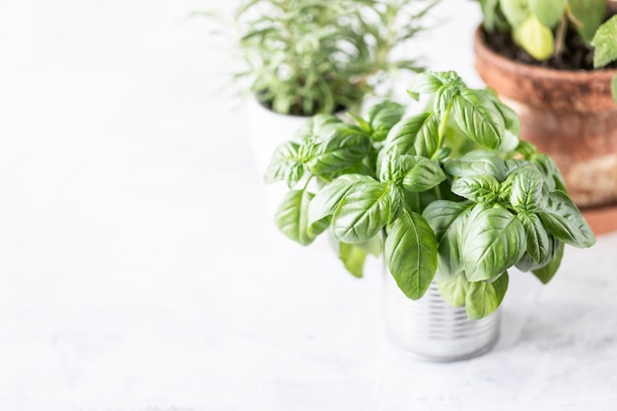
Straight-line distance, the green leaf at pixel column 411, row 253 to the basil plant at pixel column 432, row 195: 65 millimetres.
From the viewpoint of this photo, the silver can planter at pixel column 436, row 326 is 904 millimetres away.
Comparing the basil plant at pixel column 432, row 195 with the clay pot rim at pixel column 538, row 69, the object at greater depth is the clay pot rim.
